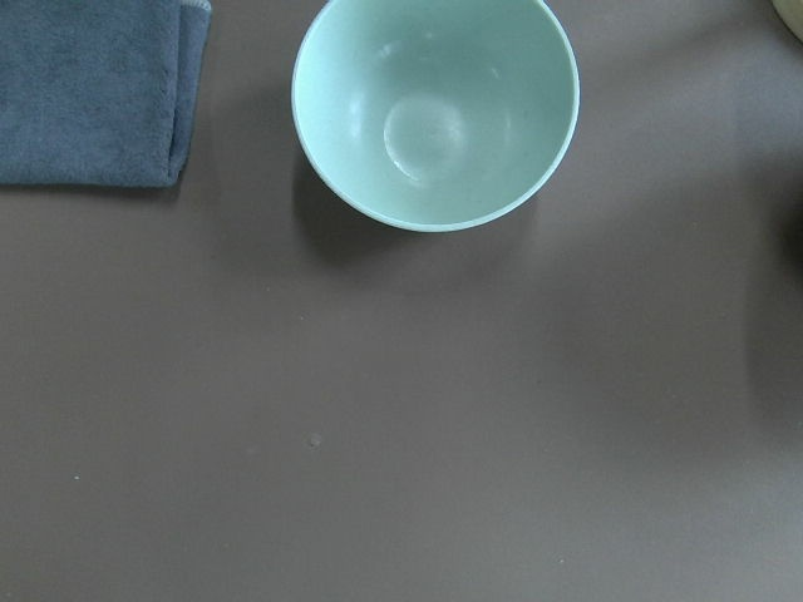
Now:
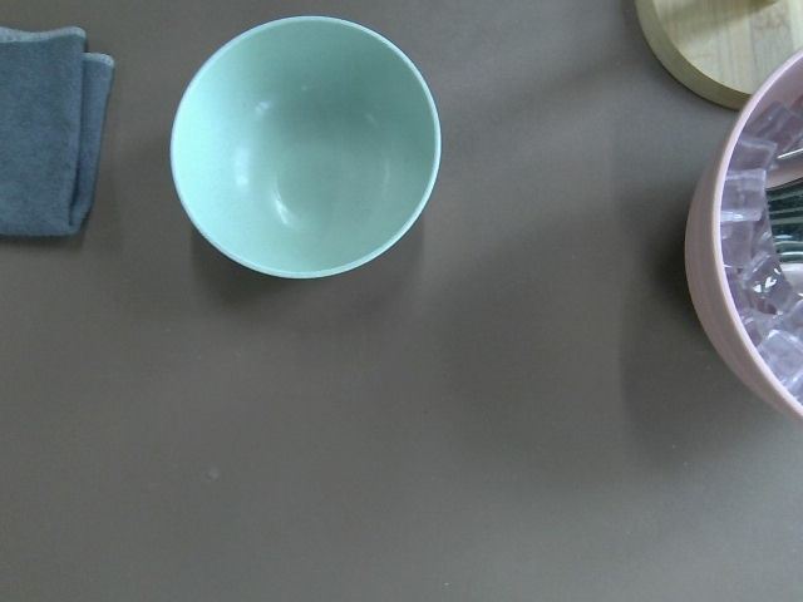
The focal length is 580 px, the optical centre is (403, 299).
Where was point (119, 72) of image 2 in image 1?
[217, 18]
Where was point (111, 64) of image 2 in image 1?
[208, 10]
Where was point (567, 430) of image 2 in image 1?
[688, 404]
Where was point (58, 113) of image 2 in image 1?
[155, 59]
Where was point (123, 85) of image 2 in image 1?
[221, 33]
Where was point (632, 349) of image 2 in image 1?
[757, 321]
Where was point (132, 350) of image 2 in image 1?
[229, 310]
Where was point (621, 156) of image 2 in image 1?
[745, 119]
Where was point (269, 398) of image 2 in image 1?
[373, 363]
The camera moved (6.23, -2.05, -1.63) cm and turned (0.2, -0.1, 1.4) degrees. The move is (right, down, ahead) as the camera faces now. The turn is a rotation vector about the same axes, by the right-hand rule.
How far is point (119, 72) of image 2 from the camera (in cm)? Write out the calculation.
Match in image 1: (217, 18)
Lens distortion: small
Without the rotation = (217, 18) rotated by (-0.2, 0.1, -1.4) degrees = (212, 25)
Disparity in x = 212 - 119 = 93 px
Pixels from centre = 212 - 403 = -191 px
Depth = (focal length * move right - pixels from centre * move ahead) / disparity = (580 * 6.23 - (-191) * (-1.63)) / 93 = (3613.4 - 311.33) / 93 = 3302.07 / 93 = 35.5 cm
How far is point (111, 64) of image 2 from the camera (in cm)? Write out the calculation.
Match in image 1: (208, 10)
Lens distortion: small
Without the rotation = (208, 10) rotated by (-0.2, 0.1, -1.4) degrees = (202, 18)
Disparity in x = 202 - 111 = 91 px
Pixels from centre = 202 - 403 = -201 px
Depth = (focal length * move right - pixels from centre * move ahead) / disparity = (580 * 6.23 - (-201) * (-1.63)) / 91 = (3613.4 - 327.63) / 91 = 3285.77 / 91 = 36.1 cm
